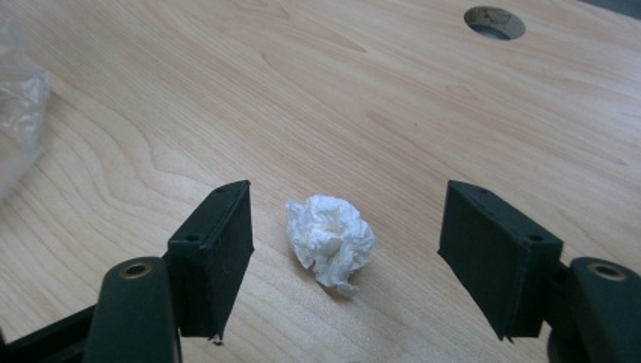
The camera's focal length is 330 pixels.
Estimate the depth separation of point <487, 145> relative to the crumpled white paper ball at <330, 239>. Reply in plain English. Along the viewing axis, point <487, 145> lies beyond the crumpled white paper ball at <330, 239> by 6.6 cm.
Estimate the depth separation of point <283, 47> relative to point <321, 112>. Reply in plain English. Along the viewing axis, point <283, 47> lies beyond point <321, 112> by 3.6 cm.
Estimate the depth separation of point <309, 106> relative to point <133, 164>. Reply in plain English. Along the viewing axis, point <309, 106> lies beyond point <133, 164> by 3.0 cm.
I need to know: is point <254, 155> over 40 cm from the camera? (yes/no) No
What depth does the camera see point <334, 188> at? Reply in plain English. The distance from the camera to point <334, 188> is 17.9 cm.
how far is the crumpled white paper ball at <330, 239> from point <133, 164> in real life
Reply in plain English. The distance of point <133, 164> from the crumpled white paper ball at <330, 239> is about 12.3 cm.
